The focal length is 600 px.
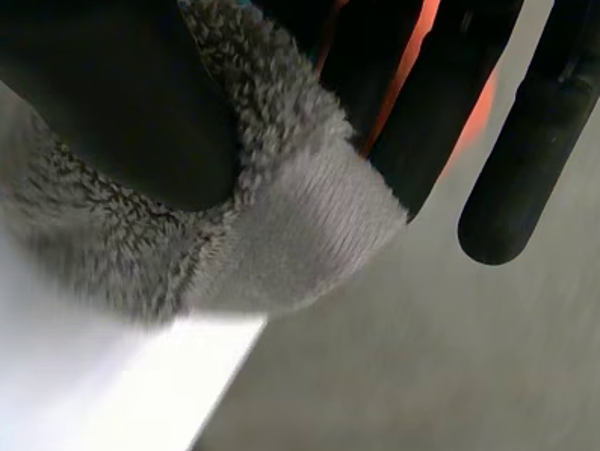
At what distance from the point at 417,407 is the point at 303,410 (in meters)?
0.229

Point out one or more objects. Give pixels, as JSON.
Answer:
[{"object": "towel", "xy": [256, 212]}]

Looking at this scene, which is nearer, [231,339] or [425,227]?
[231,339]

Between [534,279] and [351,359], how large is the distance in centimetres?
33.9

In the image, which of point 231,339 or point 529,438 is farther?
point 529,438

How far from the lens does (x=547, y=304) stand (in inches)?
31.43

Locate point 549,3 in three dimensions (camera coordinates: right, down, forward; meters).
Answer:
(0.252, -0.224, 0.601)

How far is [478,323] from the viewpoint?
855 mm

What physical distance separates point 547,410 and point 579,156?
431 mm

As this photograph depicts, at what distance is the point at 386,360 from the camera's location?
0.961 meters

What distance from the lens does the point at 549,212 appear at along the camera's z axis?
72.6 cm

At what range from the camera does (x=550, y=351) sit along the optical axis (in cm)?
83.7

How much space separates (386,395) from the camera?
3.303ft

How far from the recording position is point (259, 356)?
1.068m

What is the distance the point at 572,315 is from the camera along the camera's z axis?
79.4 centimetres

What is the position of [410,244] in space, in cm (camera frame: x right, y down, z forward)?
(15.2, 2.6, 82.2)

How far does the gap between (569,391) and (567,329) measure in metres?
0.120

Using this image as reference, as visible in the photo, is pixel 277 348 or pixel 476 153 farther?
pixel 277 348
